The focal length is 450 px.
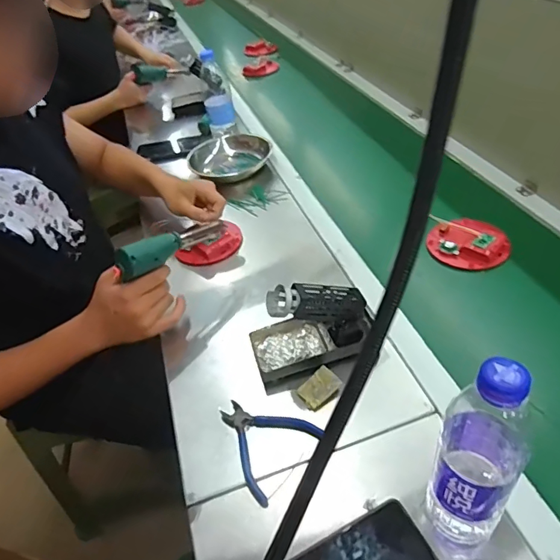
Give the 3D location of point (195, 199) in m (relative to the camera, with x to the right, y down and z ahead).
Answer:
(-0.151, -0.145, 0.810)

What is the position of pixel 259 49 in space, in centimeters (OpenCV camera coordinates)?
(-7.4, -85.0, 167.0)

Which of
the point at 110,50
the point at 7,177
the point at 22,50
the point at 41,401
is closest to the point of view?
the point at 22,50

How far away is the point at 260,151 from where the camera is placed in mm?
1058

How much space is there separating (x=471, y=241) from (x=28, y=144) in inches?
28.30

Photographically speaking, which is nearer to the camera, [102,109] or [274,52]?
[102,109]

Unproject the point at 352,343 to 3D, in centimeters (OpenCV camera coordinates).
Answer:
(9.4, 8.2, 58.7)

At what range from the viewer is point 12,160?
0.678 metres

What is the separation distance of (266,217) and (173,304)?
0.295 m

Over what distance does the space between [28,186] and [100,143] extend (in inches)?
11.91

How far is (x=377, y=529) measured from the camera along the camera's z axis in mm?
427

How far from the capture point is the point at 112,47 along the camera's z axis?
1.541 m

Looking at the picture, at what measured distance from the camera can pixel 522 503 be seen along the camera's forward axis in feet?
1.474

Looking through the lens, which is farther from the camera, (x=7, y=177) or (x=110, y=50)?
(x=110, y=50)

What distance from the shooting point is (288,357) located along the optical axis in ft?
1.935

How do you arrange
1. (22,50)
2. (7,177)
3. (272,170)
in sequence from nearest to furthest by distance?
(22,50) < (7,177) < (272,170)

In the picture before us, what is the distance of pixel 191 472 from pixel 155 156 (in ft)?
2.727

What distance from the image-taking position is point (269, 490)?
48.6 centimetres

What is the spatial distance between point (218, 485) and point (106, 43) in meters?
1.516

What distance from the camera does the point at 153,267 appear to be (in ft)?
2.033

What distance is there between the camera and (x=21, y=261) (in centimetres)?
67.8

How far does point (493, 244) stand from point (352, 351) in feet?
0.998

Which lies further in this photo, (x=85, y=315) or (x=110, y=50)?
(x=110, y=50)
